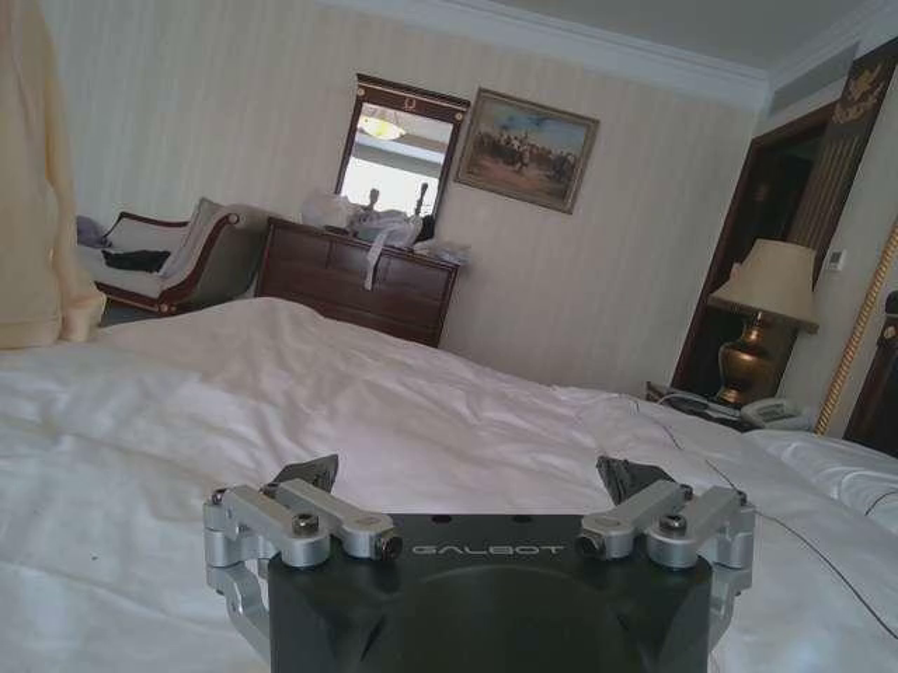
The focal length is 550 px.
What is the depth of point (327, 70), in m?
3.60
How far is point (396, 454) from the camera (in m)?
0.83
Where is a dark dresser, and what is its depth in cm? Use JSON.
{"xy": [358, 286], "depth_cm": 327.9}
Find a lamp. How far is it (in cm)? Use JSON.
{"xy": [762, 314], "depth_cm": 228.1}
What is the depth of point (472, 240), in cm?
368.2
